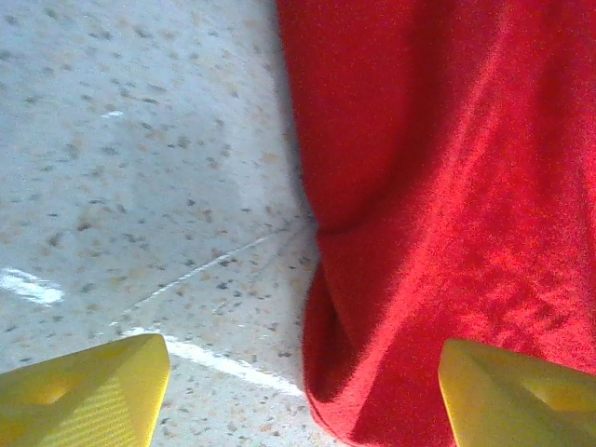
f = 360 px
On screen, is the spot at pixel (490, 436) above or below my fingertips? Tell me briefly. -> In the photo, the spot at pixel (490, 436) is below the fingertips.
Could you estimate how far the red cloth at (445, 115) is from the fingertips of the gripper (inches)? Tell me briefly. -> It measures 3.7 inches.
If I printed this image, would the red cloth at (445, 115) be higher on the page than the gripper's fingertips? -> Yes.
